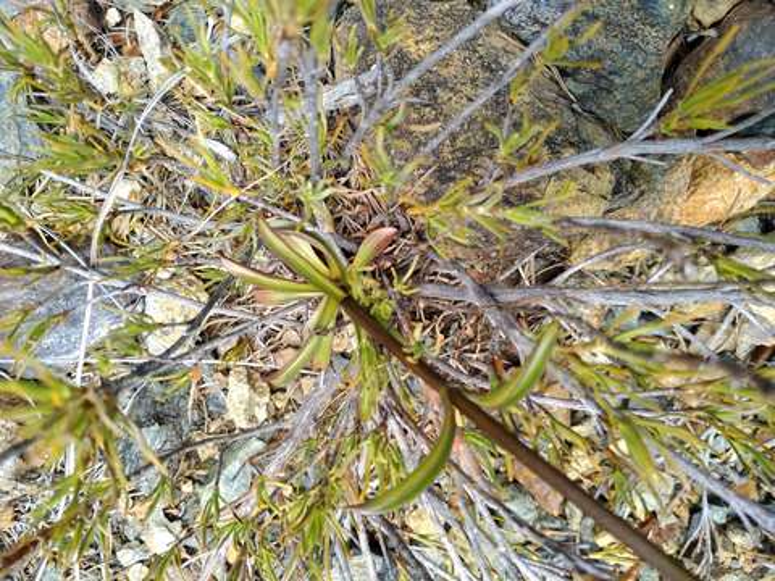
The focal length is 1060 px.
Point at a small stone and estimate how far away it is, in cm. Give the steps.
Pixel: (171, 312)
Edges: (150, 354), (191, 276)
Apparent size = sqrt((191 - 150)^2 + (354 - 276)^2) = 88 px
Real size ≈ 3.2 cm
Depth = focal length * real size / apparent size = 1060 * 3.2 / 88 = 38.5 cm
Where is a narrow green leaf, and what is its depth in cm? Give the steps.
Pixel: (418, 472)
Edges: (377, 514), (454, 410)
Apparent size = sqrt((454 - 377)^2 + (514 - 410)^2) = 129 px
Real size ≈ 3.3 cm
Depth = focal length * real size / apparent size = 1060 * 3.3 / 129 = 27.1 cm
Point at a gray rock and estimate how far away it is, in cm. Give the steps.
Pixel: (233, 472)
Edges: (205, 501), (257, 439)
Apparent size = sqrt((257 - 205)^2 + (501 - 439)^2) = 81 px
Real size ≈ 3.0 cm
Depth = focal length * real size / apparent size = 1060 * 3.0 / 81 = 39.3 cm
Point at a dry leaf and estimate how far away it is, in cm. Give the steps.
Pixel: (150, 49)
Edges: (138, 10), (160, 84)
Apparent size = sqrt((160 - 138)^2 + (84 - 10)^2) = 77 px
Real size ≈ 2.8 cm
Depth = focal length * real size / apparent size = 1060 * 2.8 / 77 = 38.5 cm
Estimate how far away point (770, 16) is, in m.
0.370
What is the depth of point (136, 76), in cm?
38.8
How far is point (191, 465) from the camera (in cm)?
39.9
